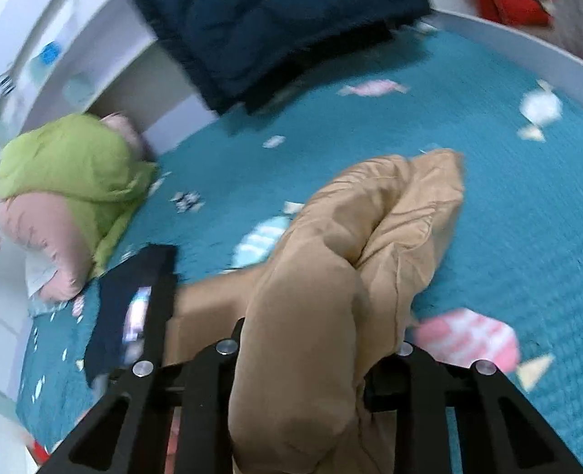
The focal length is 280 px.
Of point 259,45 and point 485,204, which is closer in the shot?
point 485,204

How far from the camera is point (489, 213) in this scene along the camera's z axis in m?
0.257

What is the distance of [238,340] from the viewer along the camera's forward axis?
8.7 cm

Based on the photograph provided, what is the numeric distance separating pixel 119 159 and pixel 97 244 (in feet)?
0.880

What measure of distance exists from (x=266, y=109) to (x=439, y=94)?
511 millimetres

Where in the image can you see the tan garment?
[348, 257]

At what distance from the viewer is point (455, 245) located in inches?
10.30

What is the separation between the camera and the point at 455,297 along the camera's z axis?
233 millimetres

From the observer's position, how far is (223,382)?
72 mm

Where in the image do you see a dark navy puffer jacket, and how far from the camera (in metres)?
[275, 6], 0.453 metres

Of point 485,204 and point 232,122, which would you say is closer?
point 485,204

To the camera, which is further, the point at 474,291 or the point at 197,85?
the point at 197,85

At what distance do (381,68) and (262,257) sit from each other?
1.835 feet

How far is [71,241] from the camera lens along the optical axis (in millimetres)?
640

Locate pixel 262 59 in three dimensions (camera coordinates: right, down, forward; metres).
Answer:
(-0.071, -0.390, 0.532)

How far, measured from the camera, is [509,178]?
0.261m

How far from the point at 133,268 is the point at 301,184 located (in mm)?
371

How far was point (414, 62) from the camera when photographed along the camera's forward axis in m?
0.534

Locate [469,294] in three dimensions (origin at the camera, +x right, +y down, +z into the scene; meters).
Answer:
(0.169, 0.057, 0.226)
